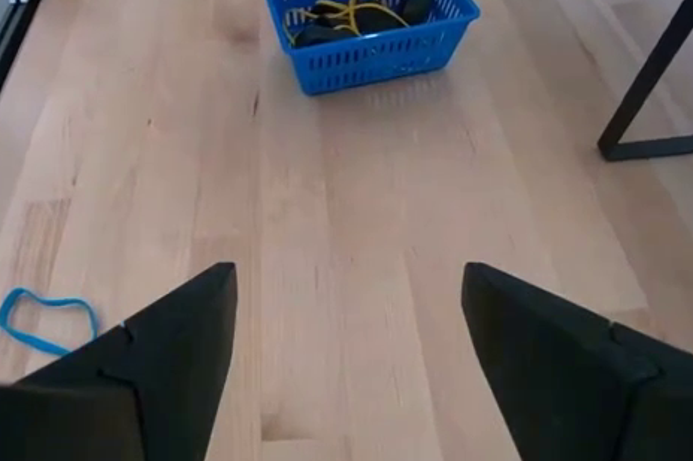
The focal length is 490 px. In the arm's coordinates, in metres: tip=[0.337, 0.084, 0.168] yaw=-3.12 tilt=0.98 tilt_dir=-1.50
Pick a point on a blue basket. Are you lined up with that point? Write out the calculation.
Blue basket: pixel (383, 55)
Spot straight below the gripper: (357, 436)
Offset right in the image ≈ 0.034 m
Offset up in the image ≈ 0.265 m
Image right, in the arm's axes = (cos(yaw), sin(yaw)) = (cos(-3.12), sin(-3.12)) = (-1.000, -0.022)
Image up, in the arm's axes = (-sin(yaw), cos(yaw)) = (0.022, -1.000)
Move = offset right × image right + offset up × image up = 0.034 × (-1.000, -0.022) + 0.265 × (0.022, -1.000) = (-0.028, -0.266) m
New position = tip + move = (0.337, 0.084) + (-0.028, -0.266) = (0.309, -0.182) m
Length of the move = √((-0.028)² + (-0.266)²) = 0.267 m
Lined up (within 0.02 m)? 0.267 ≥ 0.02, so no
